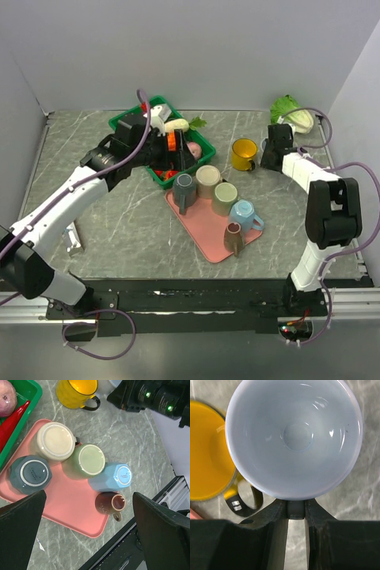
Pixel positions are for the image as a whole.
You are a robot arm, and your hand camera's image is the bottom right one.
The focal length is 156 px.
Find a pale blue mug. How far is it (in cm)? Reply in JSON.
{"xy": [295, 435], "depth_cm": 13.3}
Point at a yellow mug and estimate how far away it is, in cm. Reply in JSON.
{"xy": [196, 451], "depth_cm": 18.1}
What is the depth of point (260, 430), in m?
0.117
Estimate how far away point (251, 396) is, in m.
0.099
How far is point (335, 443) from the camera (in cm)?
11.1
